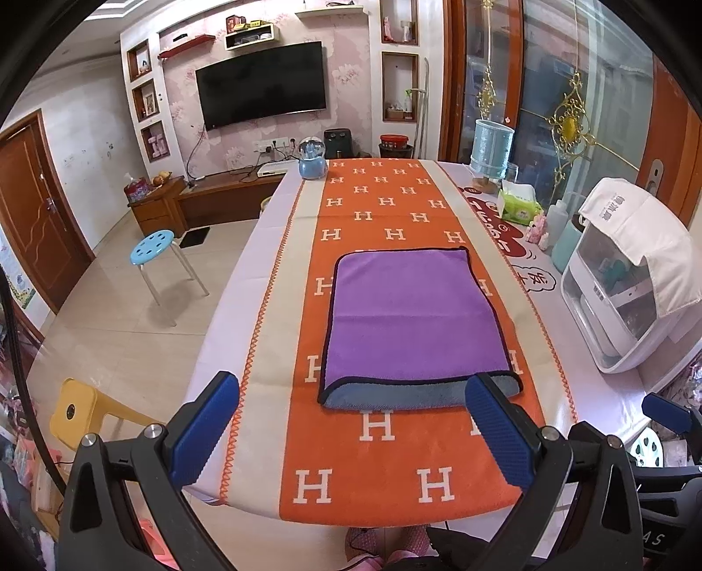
Could you estimate how far the purple towel located at (412, 316) is from the camera? [cm]
~44.4 centimeters.
Could you estimate how far the blue jar located at (313, 160) is from the camera? [cm]
~84.4 centimeters.
Could you estimate how far the surface at (202, 179) is from the camera? [cm]
~215.0 centimeters.
